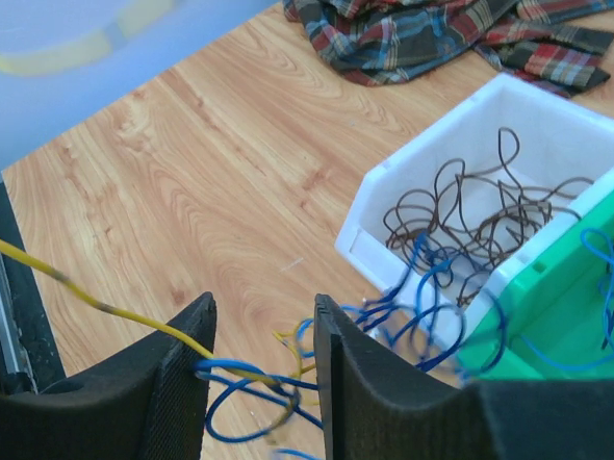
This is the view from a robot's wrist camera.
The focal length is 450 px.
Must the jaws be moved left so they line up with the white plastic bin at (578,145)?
No

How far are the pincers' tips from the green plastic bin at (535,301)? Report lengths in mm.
196 millimetres

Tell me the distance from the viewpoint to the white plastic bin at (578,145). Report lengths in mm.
313 millimetres

